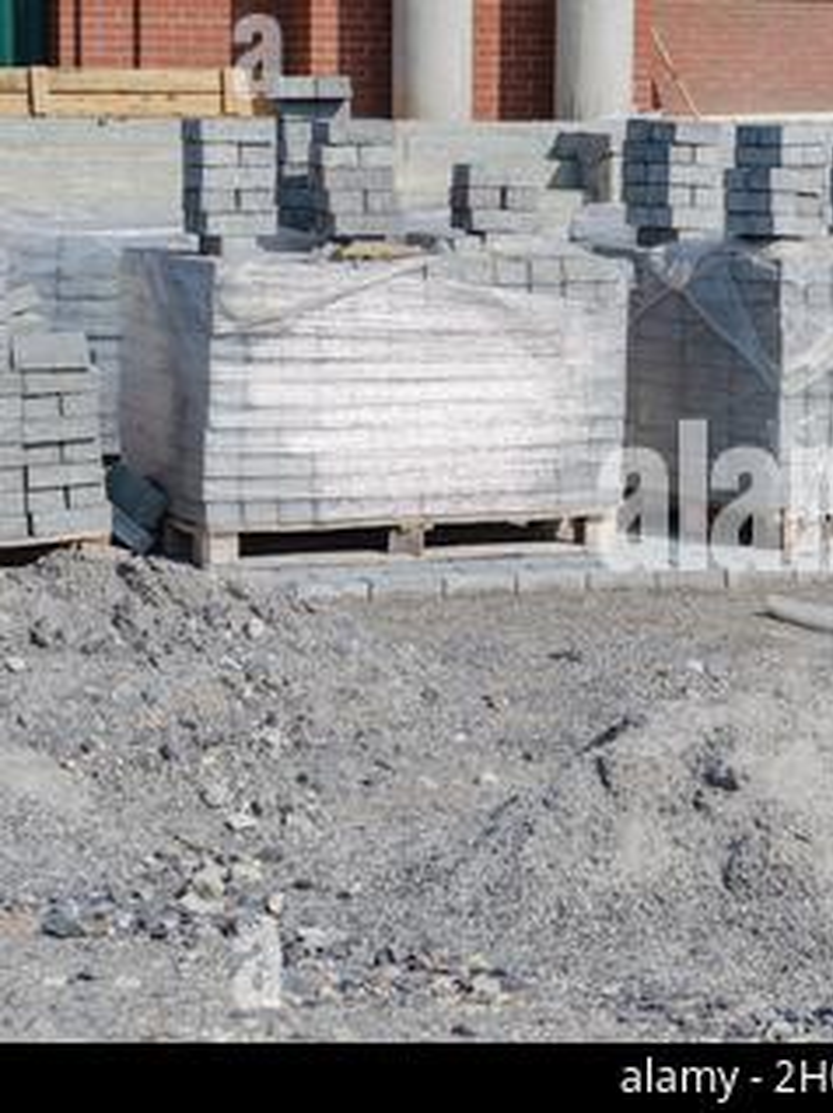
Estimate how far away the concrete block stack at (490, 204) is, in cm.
1261.7
